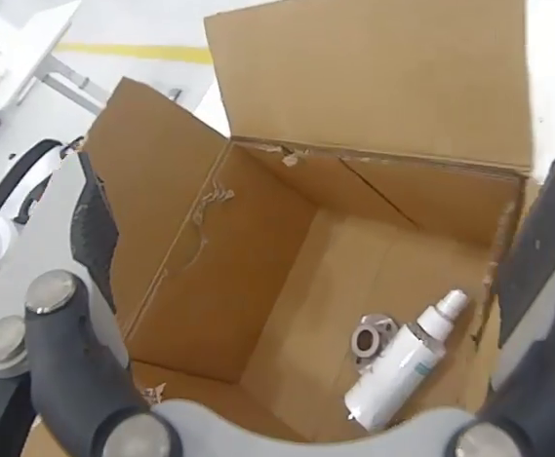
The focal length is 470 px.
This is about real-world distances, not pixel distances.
Can you measure point (x=210, y=117) to point (x=173, y=90)? Answer: Around 1755 millimeters
Can you measure point (x=390, y=402) to point (x=316, y=33)? Answer: Around 297 millimeters
Can you measure point (x=337, y=355) to point (x=410, y=187)? Answer: Around 198 millimeters
Quick one: depth of point (x=410, y=187)? Answer: Around 365 millimeters
Where along the depth axis is point (x=316, y=33), counting from the camera? Answer: Around 336 millimeters
